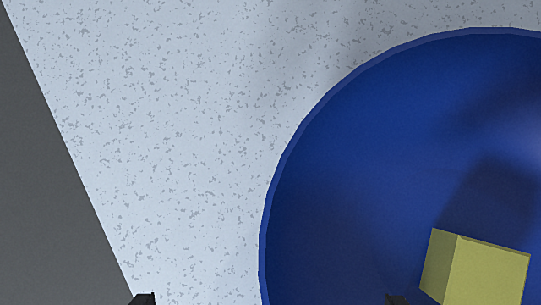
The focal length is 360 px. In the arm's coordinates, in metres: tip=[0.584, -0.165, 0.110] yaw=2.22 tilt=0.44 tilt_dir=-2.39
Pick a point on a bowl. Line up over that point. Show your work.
Bowl: pixel (408, 170)
Spot straight below the gripper: (271, 293)
Error right in the image ≈ 0.074 m
Error up in the image ≈ 0.054 m
Image right, in the arm's axes = (cos(yaw), sin(yaw)) = (cos(2.22), sin(2.22)) = (-0.605, 0.797)
Image up, in the arm's axes = (-sin(yaw), cos(yaw)) = (-0.797, -0.605)
Move = error right × image right + error up × image up = 0.074 × (-0.605, 0.797) + 0.054 × (-0.797, -0.605) = (-0.088, 0.026) m
Goal = tip + move = (0.584, -0.165) + (-0.088, 0.026) = (0.496, -0.139) m
Length of the move = √((-0.088)² + 0.026²) = 0.092 m
Lined up before the move (within 0.02 m)? 0.092 ≥ 0.02, so no
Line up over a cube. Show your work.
Cube: pixel (472, 271)
Spot straight below the gripper: (271, 293)
Error right in the image ≈ 0.090 m
Error up in the image ≈ 0.007 m
Image right, in the arm's axes = (cos(yaw), sin(yaw)) = (cos(2.22), sin(2.22)) = (-0.605, 0.797)
Image up, in the arm's axes = (-sin(yaw), cos(yaw)) = (-0.797, -0.605)
Move = error right × image right + error up × image up = 0.090 × (-0.605, 0.797) + 0.007 × (-0.797, -0.605) = (-0.060, 0.067) m
Goal = tip + move = (0.584, -0.165) + (-0.060, 0.067) = (0.524, -0.098) m
Length of the move = √((-0.060)² + 0.067²) = 0.090 m
Lined up before the move (within 0.02 m)? 0.090 ≥ 0.02, so no
